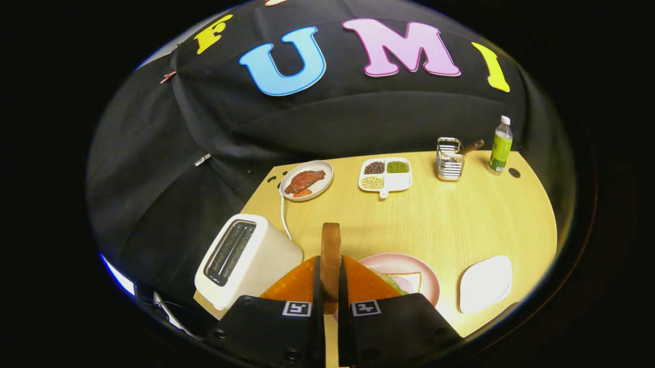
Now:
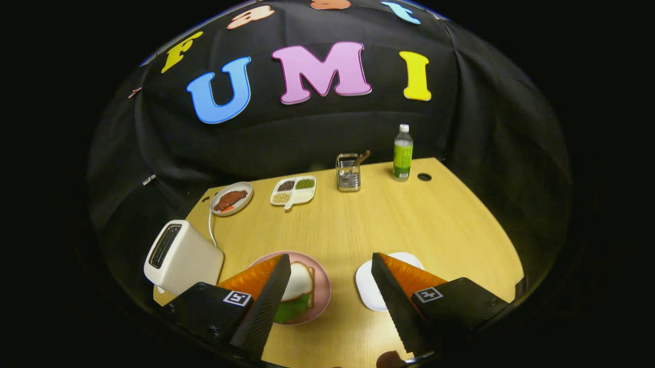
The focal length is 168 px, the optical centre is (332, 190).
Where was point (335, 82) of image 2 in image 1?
[423, 59]
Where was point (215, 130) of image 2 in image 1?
[282, 103]
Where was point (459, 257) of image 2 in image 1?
[528, 263]
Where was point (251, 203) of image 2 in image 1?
[332, 186]
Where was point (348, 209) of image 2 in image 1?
[451, 203]
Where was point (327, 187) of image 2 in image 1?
[423, 174]
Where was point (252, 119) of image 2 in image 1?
[330, 91]
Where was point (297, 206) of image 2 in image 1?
[393, 194]
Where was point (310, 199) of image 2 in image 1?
[408, 187]
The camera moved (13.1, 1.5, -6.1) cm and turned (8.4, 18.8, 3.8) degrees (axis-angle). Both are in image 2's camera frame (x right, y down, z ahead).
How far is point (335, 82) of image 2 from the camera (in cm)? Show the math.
Match in image 1: (423, 59)
Lens distortion: too large to triangulate
Depth by eye ≈ 51.8 cm
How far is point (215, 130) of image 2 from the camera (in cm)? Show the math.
Match in image 1: (282, 103)
Lens distortion: too large to triangulate
Depth by eye ≈ 57.9 cm
